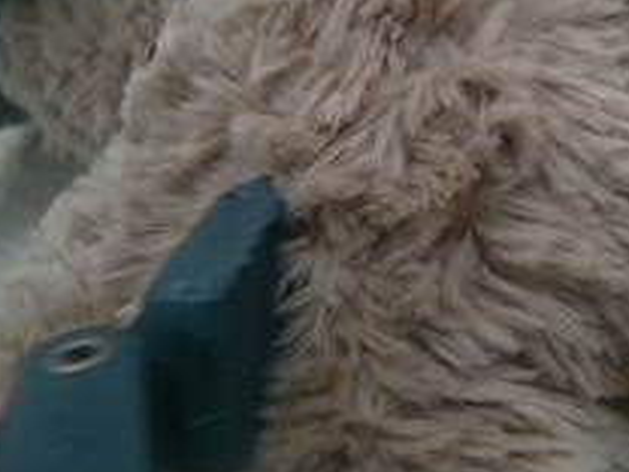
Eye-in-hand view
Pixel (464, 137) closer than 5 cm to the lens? no
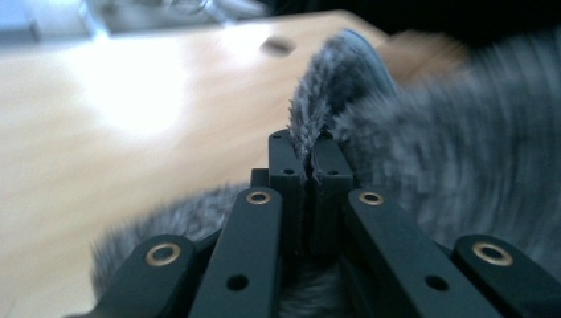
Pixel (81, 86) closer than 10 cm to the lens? no
